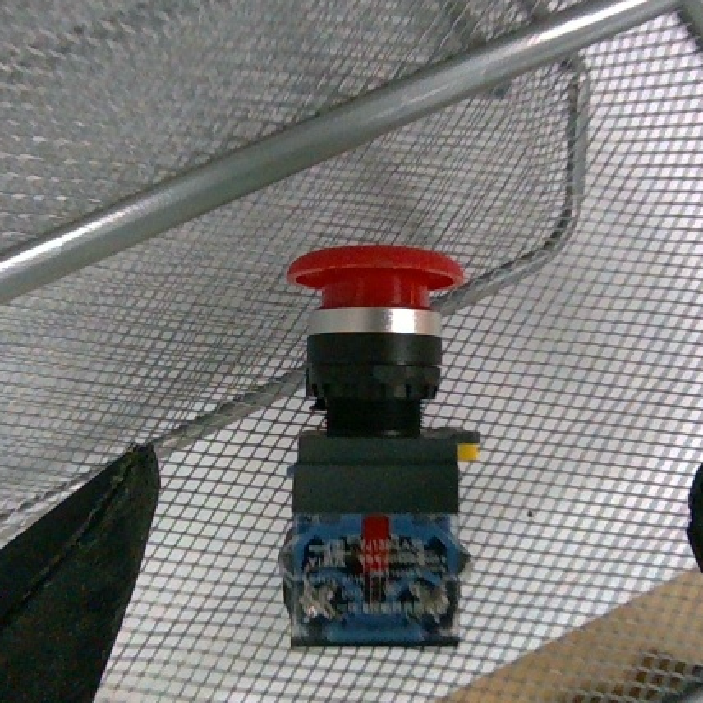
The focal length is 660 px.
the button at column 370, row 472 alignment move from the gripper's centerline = 0.6 centimetres to the left, then 1.6 centimetres down
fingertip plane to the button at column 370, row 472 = 1.4 centimetres
